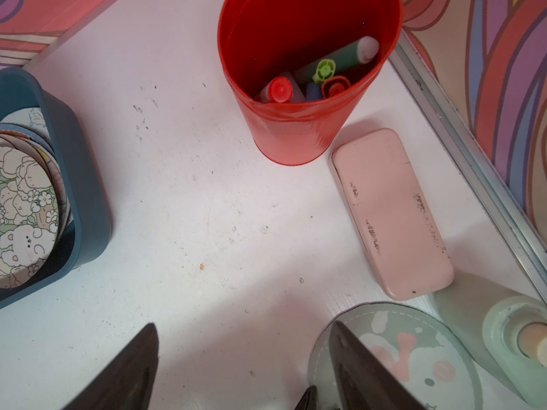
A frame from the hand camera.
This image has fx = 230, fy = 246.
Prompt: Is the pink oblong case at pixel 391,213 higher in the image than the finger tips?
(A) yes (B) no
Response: (A)

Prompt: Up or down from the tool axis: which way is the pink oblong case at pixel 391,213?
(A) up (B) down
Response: (B)

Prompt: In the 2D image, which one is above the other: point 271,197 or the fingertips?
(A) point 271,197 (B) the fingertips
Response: (A)

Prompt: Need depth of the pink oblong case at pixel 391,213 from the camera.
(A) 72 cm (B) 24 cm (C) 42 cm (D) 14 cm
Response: (B)

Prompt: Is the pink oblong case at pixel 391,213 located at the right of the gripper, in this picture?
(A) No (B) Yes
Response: (B)

